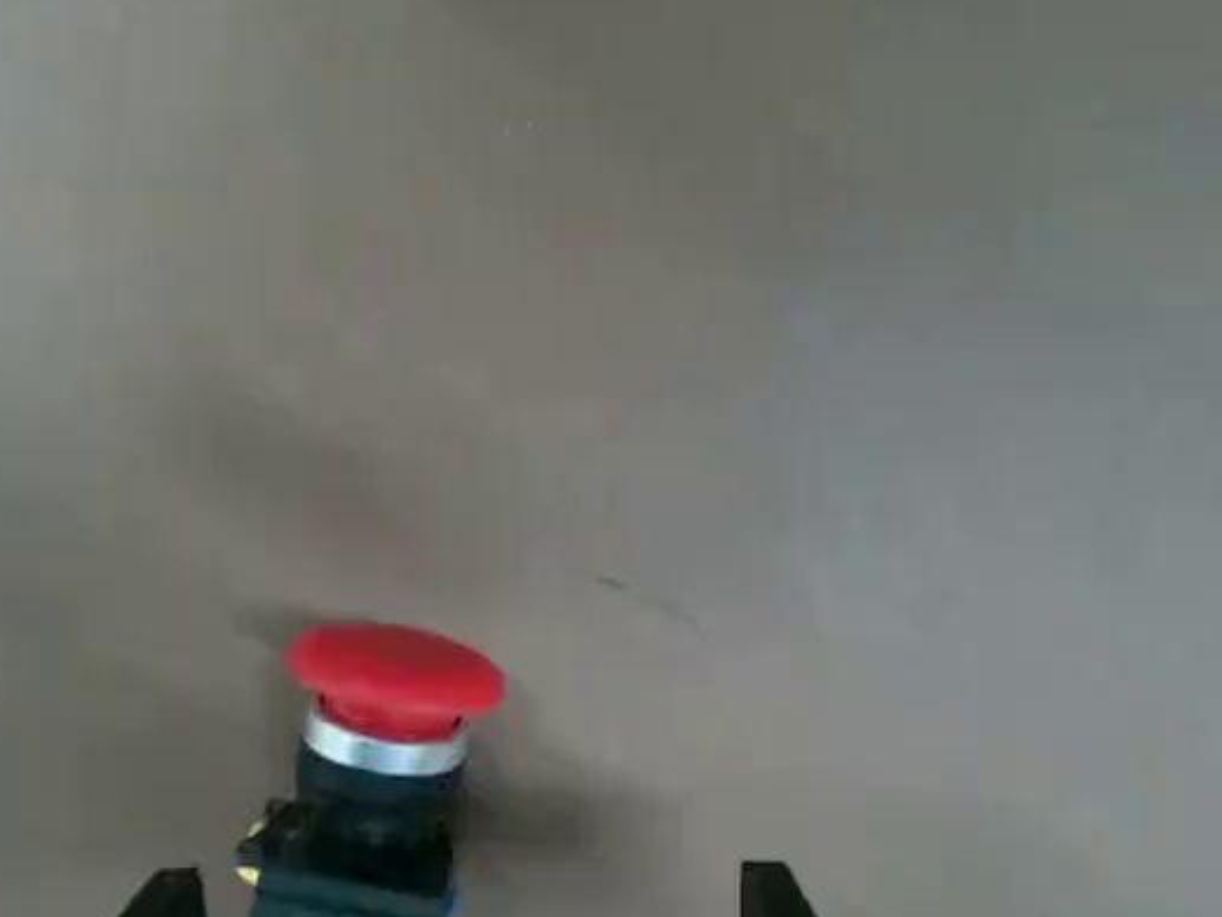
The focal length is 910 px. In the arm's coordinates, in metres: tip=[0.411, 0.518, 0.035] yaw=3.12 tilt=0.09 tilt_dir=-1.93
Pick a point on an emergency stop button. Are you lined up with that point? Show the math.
Emergency stop button: at (362, 852)
Where the gripper would land: (484, 830)
Error right in the picture ≈ -0.020 m
Error up in the picture ≈ 0.006 m (measured in the arm's xy plane; from this camera angle, the point appears below the landing spot)
Picture right, in the arm's axes = (cos(yaw), sin(yaw)) = (cos(3.12), sin(3.12)) = (-1.000, 0.022)
Picture up, in the arm's axes = (-sin(yaw), cos(yaw)) = (-0.022, -1.000)
Move = error right · picture right + error up · picture up = -0.020 · (-1.000, 0.022) + 0.006 · (-0.022, -1.000) = (0.020, -0.006) m
Target = tip + move = (0.411, 0.518) + (0.020, -0.006) = (0.431, 0.512) m
Length of the move = √(0.020² + (-0.006)²) = 0.021 m
Lined up (within 0.02 m)? 0.021 ≥ 0.02, so no
